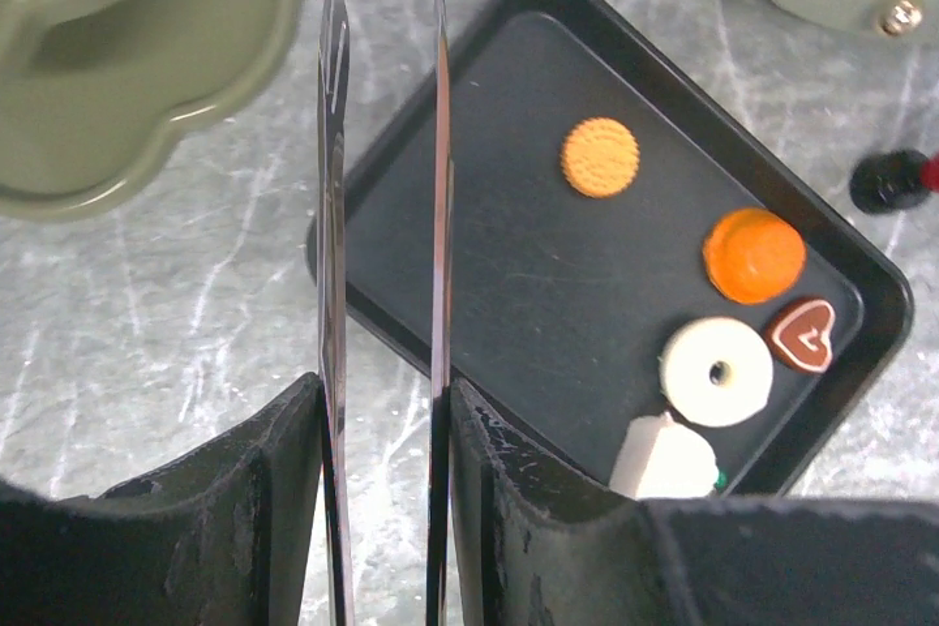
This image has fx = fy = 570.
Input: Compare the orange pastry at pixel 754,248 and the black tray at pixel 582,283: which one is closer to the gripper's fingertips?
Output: The black tray.
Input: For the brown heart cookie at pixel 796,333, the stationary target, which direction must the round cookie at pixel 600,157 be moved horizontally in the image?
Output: Right.
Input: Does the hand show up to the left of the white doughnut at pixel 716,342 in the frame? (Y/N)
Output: Y.
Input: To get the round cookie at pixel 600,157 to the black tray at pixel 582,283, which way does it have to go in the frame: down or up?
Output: Down.
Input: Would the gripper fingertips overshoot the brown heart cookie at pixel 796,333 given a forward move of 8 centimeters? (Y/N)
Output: N.
